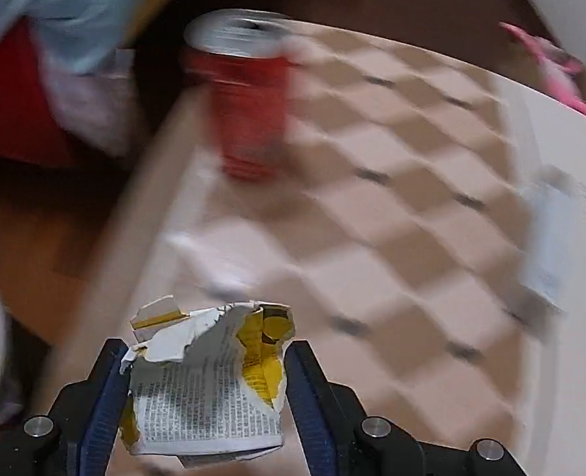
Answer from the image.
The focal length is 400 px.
From this vantage point, how far off is the spot at pixel (164, 67)? Give it in cm.

That's 98.7 centimeters.

Roughly how far is the spot at pixel (164, 67) from the spot at pixel (411, 13) in the actual scene? Give it in cm.

88.0 centimeters

From where this photo was taken, how far away is the spot at pixel (243, 359)? Give it in cm.

Close to 11.3 centimeters.

Is it the spot at pixel (411, 13) or the spot at pixel (502, 222) that's closer to the camera?

I'd say the spot at pixel (502, 222).

What's the range from the camera to the spot at pixel (122, 230)? Give it in cm.

26.2 centimeters, roughly.

Find the depth of the spot at pixel (504, 361). Give it in cm.

Roughly 23.5 centimeters from the viewpoint.

